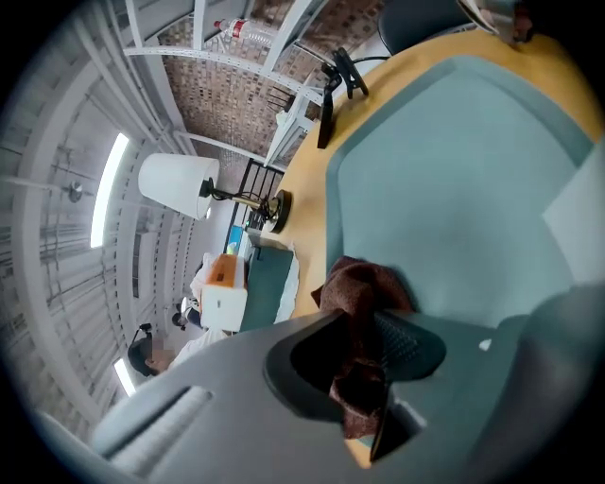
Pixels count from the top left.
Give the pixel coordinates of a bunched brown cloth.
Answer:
[362, 287]
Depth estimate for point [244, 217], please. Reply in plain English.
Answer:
Point [244, 217] sits about 3.32 metres away.
